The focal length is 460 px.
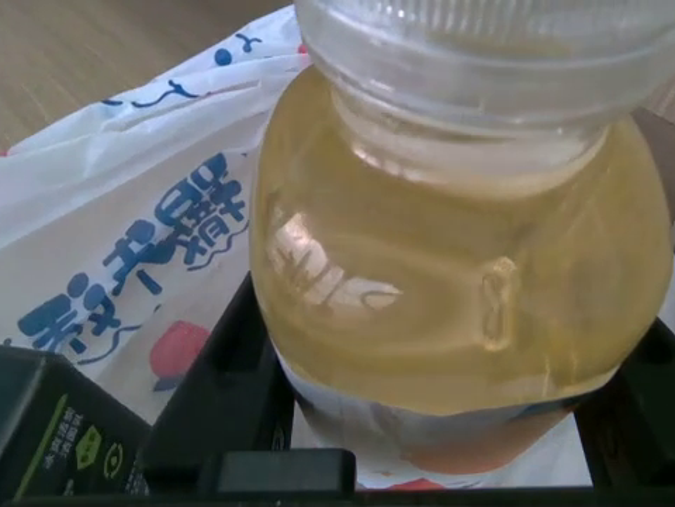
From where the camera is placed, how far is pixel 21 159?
5.93 inches

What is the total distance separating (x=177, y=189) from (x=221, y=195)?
0.054ft

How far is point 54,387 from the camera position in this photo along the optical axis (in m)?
0.098

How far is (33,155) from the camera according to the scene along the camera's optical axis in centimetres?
15.2

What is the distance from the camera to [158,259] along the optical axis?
0.578ft

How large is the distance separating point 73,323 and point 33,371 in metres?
0.081

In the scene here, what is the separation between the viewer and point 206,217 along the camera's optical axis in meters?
0.182

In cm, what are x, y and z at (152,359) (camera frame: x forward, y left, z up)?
(18.6, 7.1, -4.1)

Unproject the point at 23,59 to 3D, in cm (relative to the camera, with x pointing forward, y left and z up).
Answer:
(34.3, 22.1, 13.7)

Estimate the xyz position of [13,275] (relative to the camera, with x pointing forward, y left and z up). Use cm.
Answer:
(16.0, 10.6, -0.7)

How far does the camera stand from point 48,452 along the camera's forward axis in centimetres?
9.6

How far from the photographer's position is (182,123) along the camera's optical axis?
16.4 cm

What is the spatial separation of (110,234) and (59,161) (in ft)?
0.091

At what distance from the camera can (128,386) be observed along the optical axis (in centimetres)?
18.3

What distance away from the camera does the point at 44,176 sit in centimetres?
15.3

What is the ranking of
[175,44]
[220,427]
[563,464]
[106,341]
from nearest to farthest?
[220,427], [563,464], [106,341], [175,44]

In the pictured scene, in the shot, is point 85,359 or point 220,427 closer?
point 220,427

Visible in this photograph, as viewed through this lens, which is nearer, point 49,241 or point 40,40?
point 49,241

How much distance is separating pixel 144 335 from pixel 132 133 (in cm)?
7.5

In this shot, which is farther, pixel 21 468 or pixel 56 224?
pixel 56 224

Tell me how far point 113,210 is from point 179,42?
24.6 cm

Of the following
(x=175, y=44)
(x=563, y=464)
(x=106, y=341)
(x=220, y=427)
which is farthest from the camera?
(x=175, y=44)

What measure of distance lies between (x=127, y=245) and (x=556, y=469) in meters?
0.168
